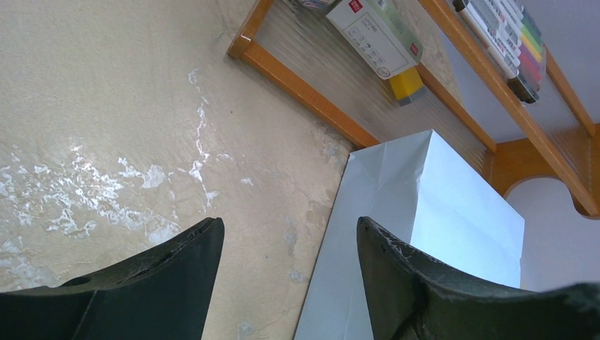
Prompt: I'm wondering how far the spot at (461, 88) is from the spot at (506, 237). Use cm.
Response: 32.7 centimetres

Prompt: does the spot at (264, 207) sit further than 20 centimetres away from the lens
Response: yes

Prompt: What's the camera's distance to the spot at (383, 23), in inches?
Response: 13.3 inches

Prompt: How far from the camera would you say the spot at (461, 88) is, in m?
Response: 0.566 metres

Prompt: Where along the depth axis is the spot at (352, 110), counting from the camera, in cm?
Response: 38.2 centimetres

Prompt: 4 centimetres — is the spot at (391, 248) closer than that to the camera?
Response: no

